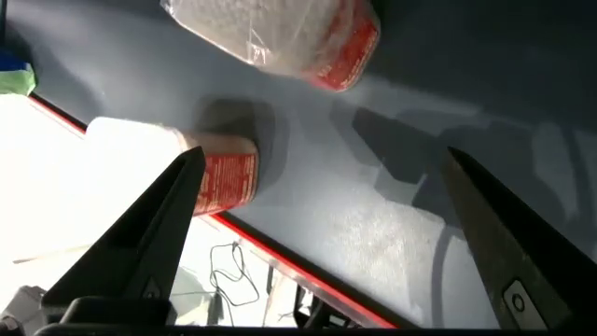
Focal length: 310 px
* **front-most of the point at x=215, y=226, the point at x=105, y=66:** point at x=215, y=226
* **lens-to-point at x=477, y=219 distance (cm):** 10
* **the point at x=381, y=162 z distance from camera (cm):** 20
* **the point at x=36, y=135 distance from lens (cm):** 40
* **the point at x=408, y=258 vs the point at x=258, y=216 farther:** point at x=258, y=216
